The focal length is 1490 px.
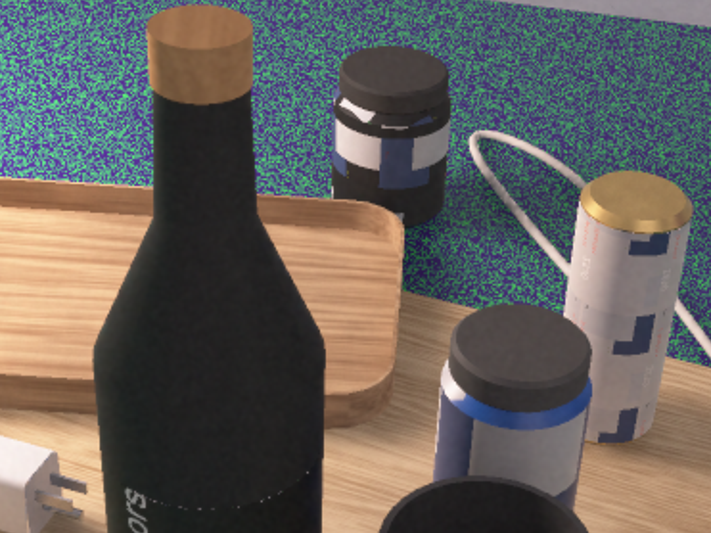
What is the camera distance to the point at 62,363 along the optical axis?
78.5 centimetres

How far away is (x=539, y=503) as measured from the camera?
1.828 ft

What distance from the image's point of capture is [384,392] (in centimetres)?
75.7

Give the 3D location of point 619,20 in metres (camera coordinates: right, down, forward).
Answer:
(0.212, -0.197, 1.191)

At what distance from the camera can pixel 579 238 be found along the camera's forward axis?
69.7 cm

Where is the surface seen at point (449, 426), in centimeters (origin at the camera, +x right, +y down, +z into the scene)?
(3.7, 6.3, 58.2)

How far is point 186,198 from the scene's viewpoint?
0.445 metres

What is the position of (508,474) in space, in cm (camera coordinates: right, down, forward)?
(6.0, 8.1, 57.5)

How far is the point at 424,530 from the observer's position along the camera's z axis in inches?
22.21

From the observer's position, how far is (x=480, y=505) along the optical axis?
567 millimetres

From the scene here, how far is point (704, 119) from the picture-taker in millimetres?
1053

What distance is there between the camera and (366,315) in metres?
0.830
